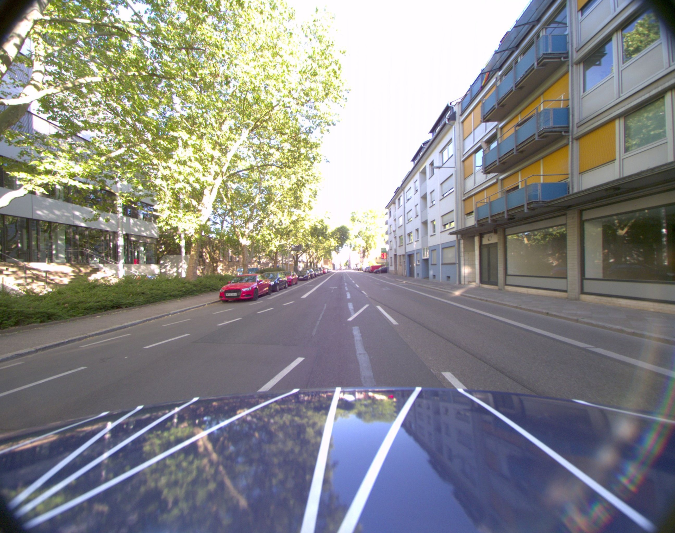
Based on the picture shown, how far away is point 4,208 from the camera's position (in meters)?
6.51

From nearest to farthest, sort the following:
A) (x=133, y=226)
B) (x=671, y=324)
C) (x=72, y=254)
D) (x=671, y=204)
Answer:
1. (x=671, y=324)
2. (x=671, y=204)
3. (x=72, y=254)
4. (x=133, y=226)

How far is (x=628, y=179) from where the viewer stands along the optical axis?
7238 millimetres

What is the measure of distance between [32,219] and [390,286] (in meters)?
26.4

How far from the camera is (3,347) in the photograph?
217 inches

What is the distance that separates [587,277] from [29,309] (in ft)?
59.7

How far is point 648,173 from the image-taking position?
6749 millimetres

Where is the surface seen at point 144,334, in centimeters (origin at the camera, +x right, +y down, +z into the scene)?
(-565, 189, 689)

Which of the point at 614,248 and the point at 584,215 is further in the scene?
the point at 614,248

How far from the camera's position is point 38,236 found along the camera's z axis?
16992mm

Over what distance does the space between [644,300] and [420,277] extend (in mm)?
19565

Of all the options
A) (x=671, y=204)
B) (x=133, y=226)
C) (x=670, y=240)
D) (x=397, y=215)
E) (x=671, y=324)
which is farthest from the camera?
(x=397, y=215)

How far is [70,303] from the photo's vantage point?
26.7ft

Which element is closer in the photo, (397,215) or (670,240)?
(670,240)

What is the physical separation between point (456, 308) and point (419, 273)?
1829 centimetres

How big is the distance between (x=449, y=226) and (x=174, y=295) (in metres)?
19.4

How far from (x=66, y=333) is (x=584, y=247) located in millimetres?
16901

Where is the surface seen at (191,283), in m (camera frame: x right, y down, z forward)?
(-8.98, 0.88, 14.42)

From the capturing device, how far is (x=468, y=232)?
14915 millimetres

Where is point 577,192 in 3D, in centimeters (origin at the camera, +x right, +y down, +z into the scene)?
(878, -282, 870)

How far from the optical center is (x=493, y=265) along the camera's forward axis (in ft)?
45.1

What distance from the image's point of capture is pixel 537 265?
1265 centimetres

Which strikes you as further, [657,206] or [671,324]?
[657,206]
